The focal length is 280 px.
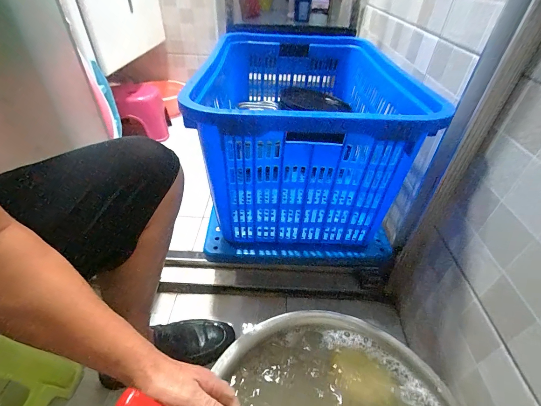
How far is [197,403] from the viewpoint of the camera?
0.325 m

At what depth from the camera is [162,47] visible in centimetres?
168.8

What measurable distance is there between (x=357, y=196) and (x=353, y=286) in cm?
30.8

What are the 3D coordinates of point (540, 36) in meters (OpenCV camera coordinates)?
(0.350, -0.216, 0.358)

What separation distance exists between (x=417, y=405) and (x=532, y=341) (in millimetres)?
218

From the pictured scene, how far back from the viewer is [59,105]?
0.472 metres

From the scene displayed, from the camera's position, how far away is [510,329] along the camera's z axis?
1.311ft

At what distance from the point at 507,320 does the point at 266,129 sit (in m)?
0.463

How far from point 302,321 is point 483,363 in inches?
12.05

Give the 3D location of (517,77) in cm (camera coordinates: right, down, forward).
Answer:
(36.5, -18.5, 40.8)

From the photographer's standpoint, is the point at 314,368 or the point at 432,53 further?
the point at 432,53

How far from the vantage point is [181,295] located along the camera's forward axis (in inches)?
30.37

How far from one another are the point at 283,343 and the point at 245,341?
0.076 meters

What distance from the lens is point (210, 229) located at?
689 mm

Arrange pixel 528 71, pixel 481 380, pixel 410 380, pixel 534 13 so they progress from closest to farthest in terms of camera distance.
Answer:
pixel 534 13 < pixel 528 71 < pixel 481 380 < pixel 410 380

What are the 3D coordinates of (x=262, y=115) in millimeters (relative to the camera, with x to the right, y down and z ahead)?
(-12, -133, 425)

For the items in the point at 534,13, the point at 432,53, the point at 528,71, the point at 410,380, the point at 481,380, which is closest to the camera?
the point at 534,13

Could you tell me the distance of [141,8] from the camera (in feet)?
4.234

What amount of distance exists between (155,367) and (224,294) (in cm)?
44.1

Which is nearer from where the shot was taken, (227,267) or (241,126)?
(241,126)

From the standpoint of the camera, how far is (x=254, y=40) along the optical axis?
944 mm

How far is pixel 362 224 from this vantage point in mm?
629

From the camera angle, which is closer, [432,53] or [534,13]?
[534,13]
